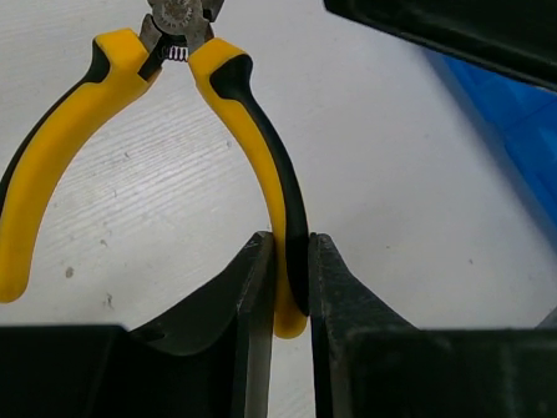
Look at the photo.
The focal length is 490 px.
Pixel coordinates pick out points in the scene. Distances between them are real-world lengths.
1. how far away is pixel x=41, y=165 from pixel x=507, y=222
Somewhere around 36.8 cm.
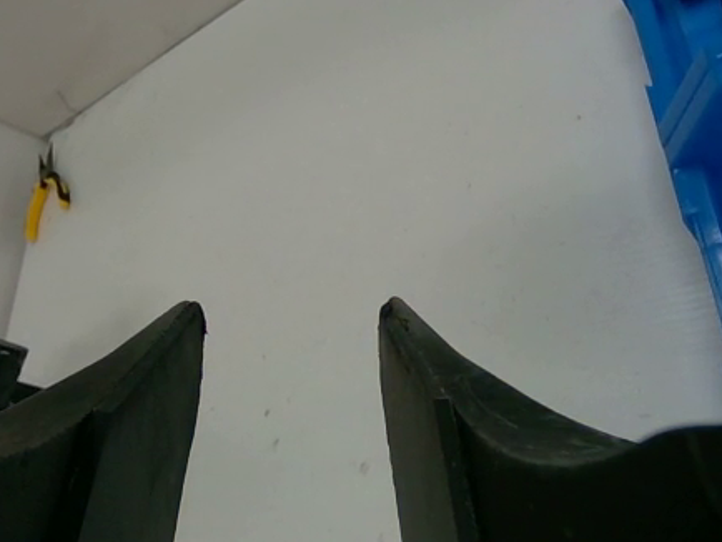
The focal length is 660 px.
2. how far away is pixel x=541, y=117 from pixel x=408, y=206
Somewhere around 11.6 cm.
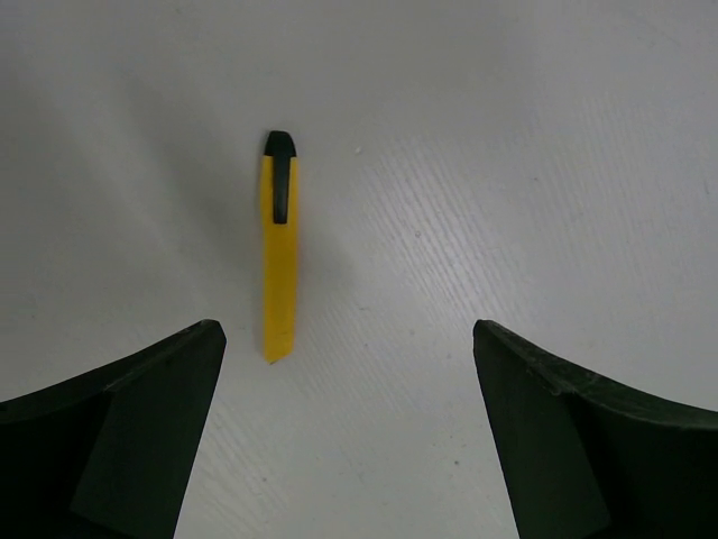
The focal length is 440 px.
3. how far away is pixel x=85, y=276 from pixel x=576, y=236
Somewhere around 23.8 cm.
